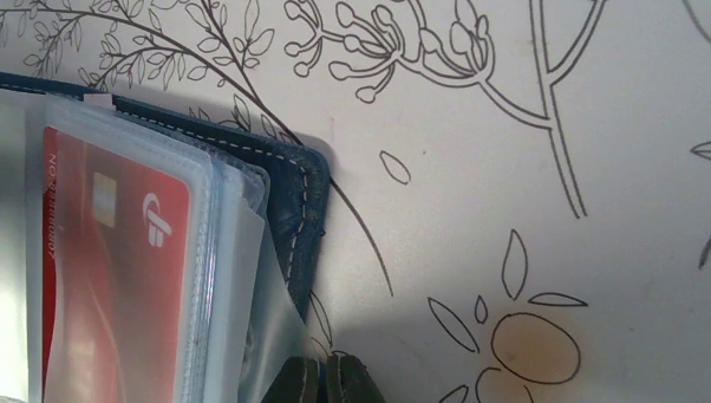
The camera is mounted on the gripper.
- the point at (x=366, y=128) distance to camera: 87 millimetres.
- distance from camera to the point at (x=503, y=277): 79 millimetres.
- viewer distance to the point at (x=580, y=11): 69 millimetres.
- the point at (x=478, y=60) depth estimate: 76 millimetres.
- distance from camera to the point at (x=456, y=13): 77 millimetres.
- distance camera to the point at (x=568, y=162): 72 millimetres.
